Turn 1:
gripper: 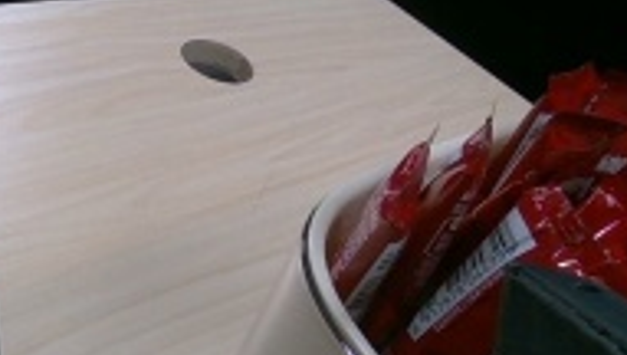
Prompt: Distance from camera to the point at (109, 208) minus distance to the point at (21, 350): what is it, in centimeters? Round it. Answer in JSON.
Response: {"value_cm": 8}

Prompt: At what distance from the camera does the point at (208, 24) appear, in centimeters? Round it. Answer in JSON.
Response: {"value_cm": 50}

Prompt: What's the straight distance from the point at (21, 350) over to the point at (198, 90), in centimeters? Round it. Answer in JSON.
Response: {"value_cm": 22}

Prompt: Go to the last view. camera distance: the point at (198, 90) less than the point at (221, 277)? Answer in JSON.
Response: {"value": false}

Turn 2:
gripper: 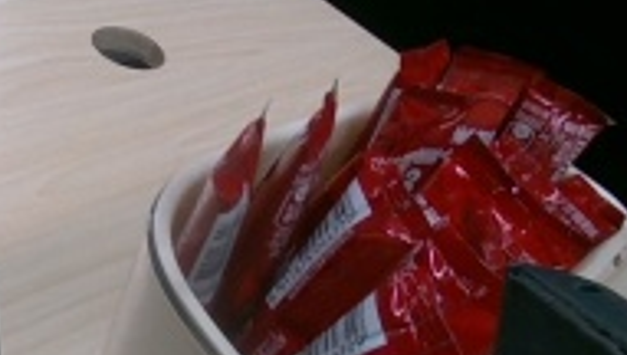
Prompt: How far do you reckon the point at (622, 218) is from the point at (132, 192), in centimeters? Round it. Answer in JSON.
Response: {"value_cm": 22}

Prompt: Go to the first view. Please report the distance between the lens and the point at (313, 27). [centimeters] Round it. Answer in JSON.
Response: {"value_cm": 57}

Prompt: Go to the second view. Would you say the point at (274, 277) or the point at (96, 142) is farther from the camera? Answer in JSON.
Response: {"value": "point at (96, 142)"}

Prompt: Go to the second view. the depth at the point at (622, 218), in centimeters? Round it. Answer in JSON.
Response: {"value_cm": 23}

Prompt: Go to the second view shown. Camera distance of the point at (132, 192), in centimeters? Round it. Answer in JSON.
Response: {"value_cm": 35}

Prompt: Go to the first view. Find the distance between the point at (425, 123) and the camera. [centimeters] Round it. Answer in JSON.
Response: {"value_cm": 52}

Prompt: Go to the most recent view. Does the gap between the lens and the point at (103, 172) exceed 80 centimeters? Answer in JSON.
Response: {"value": false}

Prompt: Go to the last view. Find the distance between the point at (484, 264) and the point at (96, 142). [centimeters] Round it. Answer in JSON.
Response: {"value_cm": 27}

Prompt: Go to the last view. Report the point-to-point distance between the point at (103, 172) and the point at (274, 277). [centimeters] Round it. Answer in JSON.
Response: {"value_cm": 21}

